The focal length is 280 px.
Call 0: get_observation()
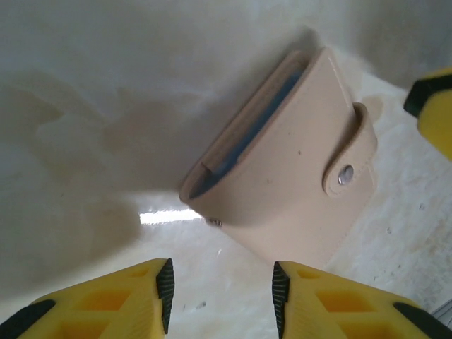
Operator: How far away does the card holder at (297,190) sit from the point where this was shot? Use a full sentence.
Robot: Looking through the camera, the card holder at (297,190) is about 11.5 cm away.
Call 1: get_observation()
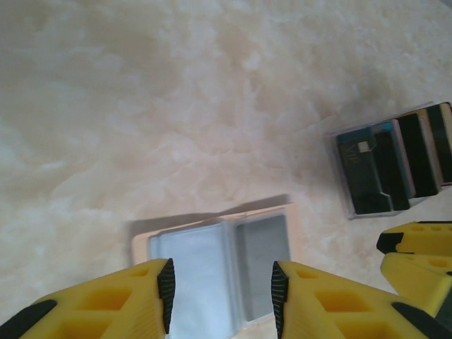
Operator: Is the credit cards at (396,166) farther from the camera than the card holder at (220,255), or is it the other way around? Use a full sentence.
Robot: Between the credit cards at (396,166) and the card holder at (220,255), the greater distance from the camera belongs to the credit cards.
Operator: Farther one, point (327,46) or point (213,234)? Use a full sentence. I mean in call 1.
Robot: Seen from the camera, of point (327,46) and point (213,234) the further one is point (327,46).
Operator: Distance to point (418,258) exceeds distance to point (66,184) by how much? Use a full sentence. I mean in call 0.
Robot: From the camera, point (418,258) is more distant than point (66,184) by 22.5 cm.
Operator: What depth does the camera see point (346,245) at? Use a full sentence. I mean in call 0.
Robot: Point (346,245) has a depth from the camera of 19.5 cm.
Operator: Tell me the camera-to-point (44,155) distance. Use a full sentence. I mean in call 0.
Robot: The z-distance from the camera to point (44,155) is 7.6 cm.
